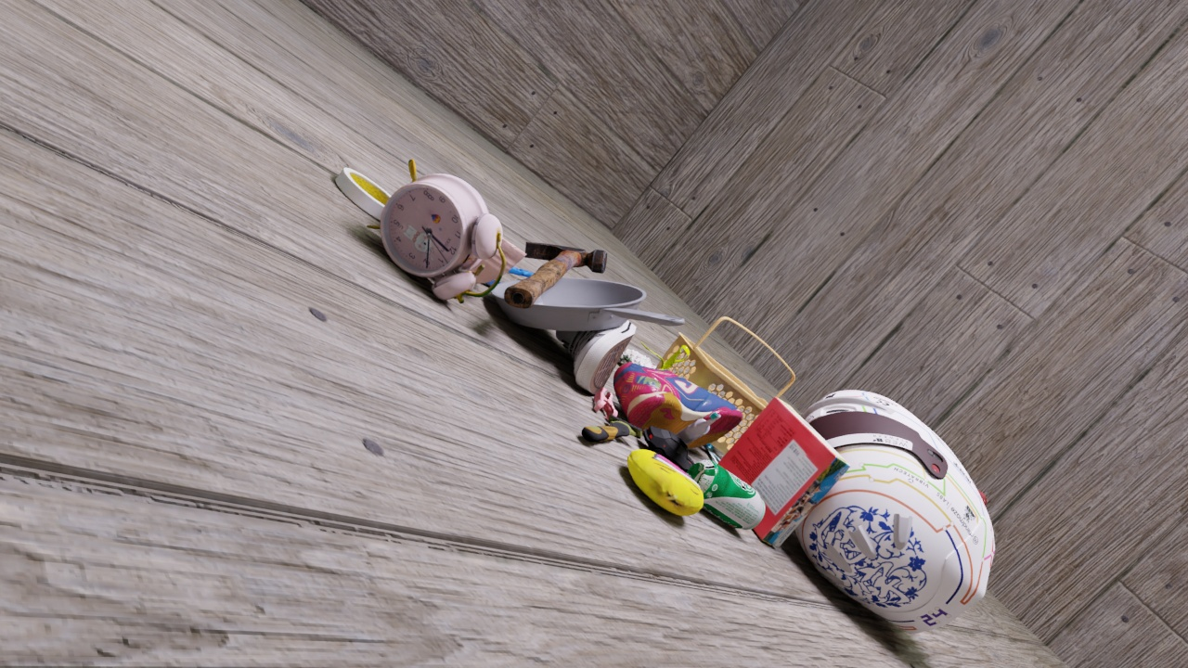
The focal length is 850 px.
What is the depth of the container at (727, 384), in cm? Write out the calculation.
Opposite edges: (678, 334), (759, 413)
Physical size across the line of sight: about 17.0 cm
Size in the image = sqrt((759 - 678)^2 + (413 - 334)^2) = 113 px
Depth = focal length * physical size / size in the image = 850 * 17.0 / 113 = 127.9 cm
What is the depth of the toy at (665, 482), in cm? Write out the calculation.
Opposite edges: (627, 456), (700, 510)
Physical size across the line of sight: about 9.5 cm
Size in the image = sqrt((700 - 627)^2 + (510 - 456)^2) = 91 px
Depth = focal length * physical size / size in the image = 850 * 9.5 / 91 = 88.7 cm
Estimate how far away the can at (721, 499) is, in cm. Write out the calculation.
Opposite edges: (687, 470), (762, 519)
Physical size across the line of sight: about 10.5 cm
Size in the image = sqrt((762 - 687)^2 + (519 - 470)^2) = 90 px
Depth = focal length * physical size / size in the image = 850 * 10.5 / 90 = 99.2 cm
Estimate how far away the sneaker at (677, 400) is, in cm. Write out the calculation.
Opposite edges: (614, 373), (740, 422)
Physical size across the line of sight: about 18.3 cm
Size in the image = sqrt((740 - 614)^2 + (422 - 373)^2) = 135 px
Depth = focal length * physical size / size in the image = 850 * 18.3 / 135 = 115.2 cm
